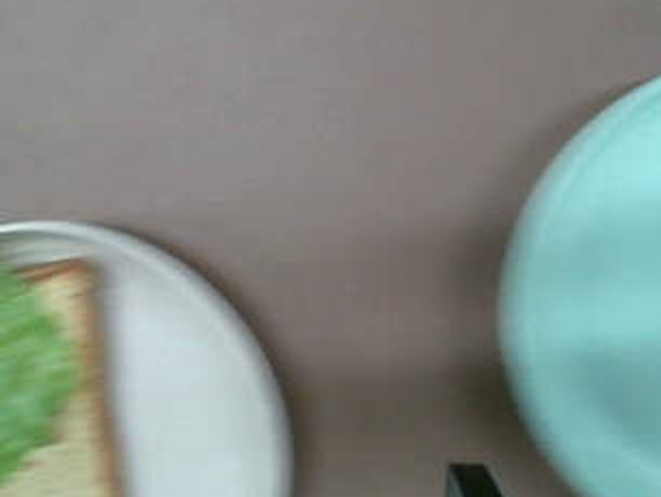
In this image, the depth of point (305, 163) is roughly 35.2 cm.
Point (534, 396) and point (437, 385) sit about 4.4 cm from each other.
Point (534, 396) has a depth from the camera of 33.3 cm.
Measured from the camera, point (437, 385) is 36.2 cm away.
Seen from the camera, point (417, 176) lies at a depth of 35.0 cm.
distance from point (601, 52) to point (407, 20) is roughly 7.9 cm
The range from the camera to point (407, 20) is 34.2 cm.
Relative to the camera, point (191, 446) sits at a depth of 36.8 cm.
